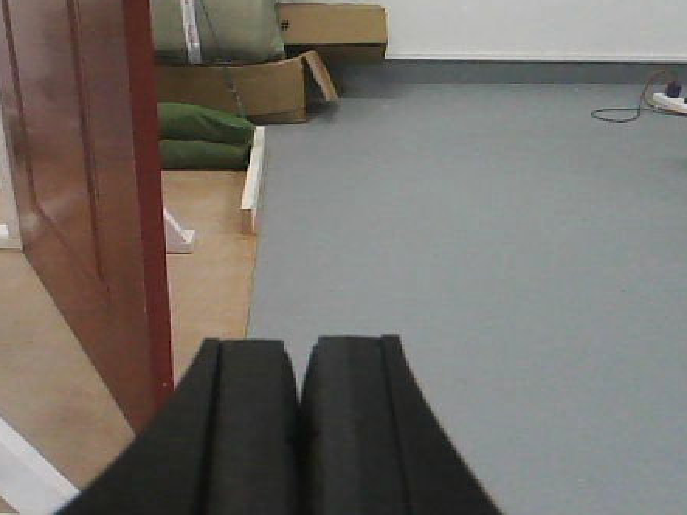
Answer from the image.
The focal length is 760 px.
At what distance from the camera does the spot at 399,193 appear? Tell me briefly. The camera is 2.41 metres from the spot at 399,193.
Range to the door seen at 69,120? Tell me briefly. Around 1.31 metres.
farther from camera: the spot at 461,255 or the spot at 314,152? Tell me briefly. The spot at 314,152, I'd say.
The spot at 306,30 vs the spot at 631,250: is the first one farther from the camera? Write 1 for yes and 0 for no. 1
